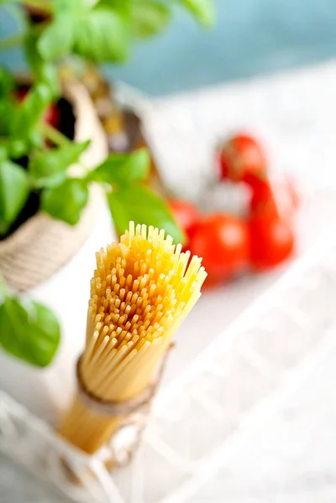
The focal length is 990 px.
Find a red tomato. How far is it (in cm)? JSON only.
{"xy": [220, 245], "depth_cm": 87.5}
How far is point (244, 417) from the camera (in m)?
0.85
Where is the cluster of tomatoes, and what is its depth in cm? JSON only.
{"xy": [236, 231], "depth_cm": 89.0}
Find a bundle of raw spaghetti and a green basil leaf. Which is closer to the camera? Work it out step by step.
Bundle of raw spaghetti: at (128, 329), depth ≈ 55.6 cm
Green basil leaf: at (141, 210), depth ≈ 68.2 cm
Depths: 55.6 < 68.2
Answer: bundle of raw spaghetti
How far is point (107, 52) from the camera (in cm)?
71.0
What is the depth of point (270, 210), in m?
0.92
